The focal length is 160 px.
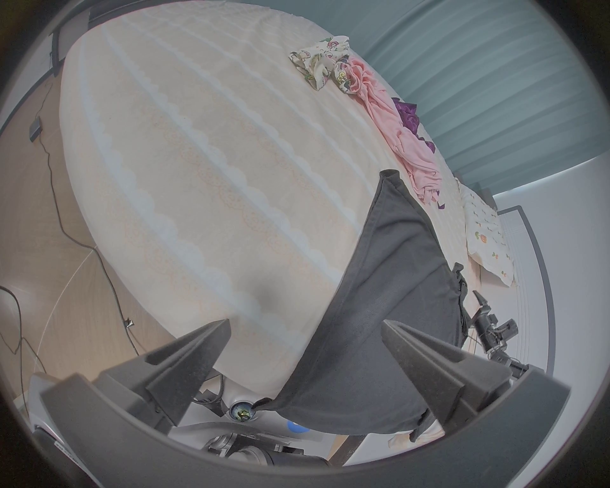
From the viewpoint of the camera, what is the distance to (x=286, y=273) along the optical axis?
0.146 metres

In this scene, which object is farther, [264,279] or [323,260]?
[323,260]

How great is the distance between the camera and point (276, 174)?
0.537 ft

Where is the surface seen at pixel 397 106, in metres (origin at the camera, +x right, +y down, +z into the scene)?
(0.265, -0.391, 0.343)

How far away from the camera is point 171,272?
0.101 m

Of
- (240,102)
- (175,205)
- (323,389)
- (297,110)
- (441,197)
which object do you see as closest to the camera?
(175,205)

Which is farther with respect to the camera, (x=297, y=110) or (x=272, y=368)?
(x=297, y=110)

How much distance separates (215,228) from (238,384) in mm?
136

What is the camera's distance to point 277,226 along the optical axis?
0.151 meters

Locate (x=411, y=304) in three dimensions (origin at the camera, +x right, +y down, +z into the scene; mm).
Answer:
(173, 98, 230)

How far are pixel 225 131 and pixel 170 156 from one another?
6.3 centimetres

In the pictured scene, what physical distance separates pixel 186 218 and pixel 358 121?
14.02 inches

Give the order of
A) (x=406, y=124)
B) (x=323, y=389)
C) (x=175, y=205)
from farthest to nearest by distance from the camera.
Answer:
(x=406, y=124) > (x=323, y=389) > (x=175, y=205)

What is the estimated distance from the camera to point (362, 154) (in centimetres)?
25.1

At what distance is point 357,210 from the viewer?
8.37 inches

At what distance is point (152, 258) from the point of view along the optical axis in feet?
0.314

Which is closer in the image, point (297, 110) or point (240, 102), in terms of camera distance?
point (240, 102)

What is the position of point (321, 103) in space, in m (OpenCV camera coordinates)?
(0.031, -0.253, 0.241)

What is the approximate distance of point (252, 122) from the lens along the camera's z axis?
0.161m

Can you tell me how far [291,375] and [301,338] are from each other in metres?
0.036

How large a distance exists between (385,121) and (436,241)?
319 mm

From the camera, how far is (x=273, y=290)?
0.448ft

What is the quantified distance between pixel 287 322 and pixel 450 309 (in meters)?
0.469
